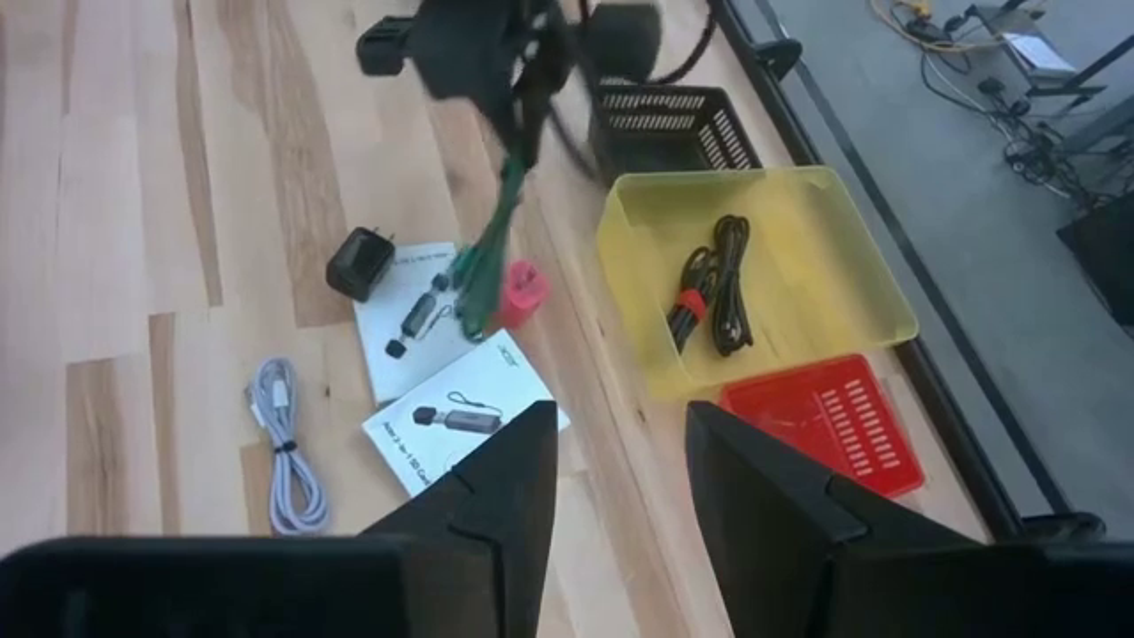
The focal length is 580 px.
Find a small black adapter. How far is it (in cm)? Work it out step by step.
Position in the image: (360, 263)
Edges: (341, 291), (378, 235)
Span in the image = √((378 − 341)² + (291 − 235)²) = 67 px
Actual span ≈ 4.6 cm
Distance = focal length × actual span / span in the image = 580 × 4.6 / 67 = 39.8 cm
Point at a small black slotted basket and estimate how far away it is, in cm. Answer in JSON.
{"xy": [675, 132], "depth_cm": 60.3}
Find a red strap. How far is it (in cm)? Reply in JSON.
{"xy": [691, 300], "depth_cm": 48.2}
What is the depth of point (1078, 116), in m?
2.805
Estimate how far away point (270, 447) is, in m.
0.366
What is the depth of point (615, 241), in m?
0.477
